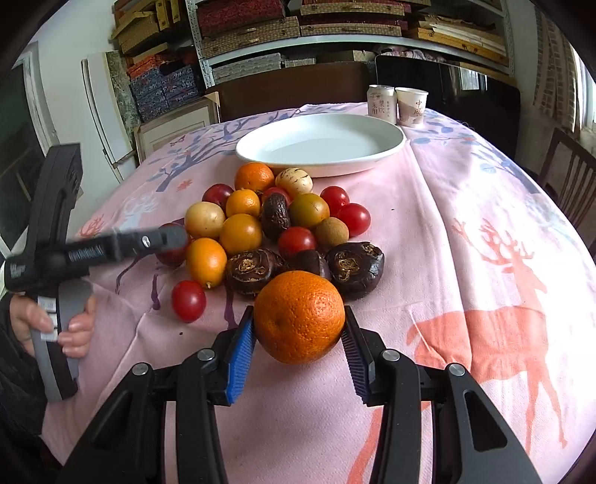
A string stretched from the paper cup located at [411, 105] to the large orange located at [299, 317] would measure 48.1 cm.
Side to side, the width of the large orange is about 4.5 cm.
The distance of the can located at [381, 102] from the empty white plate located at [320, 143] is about 18.2 cm.
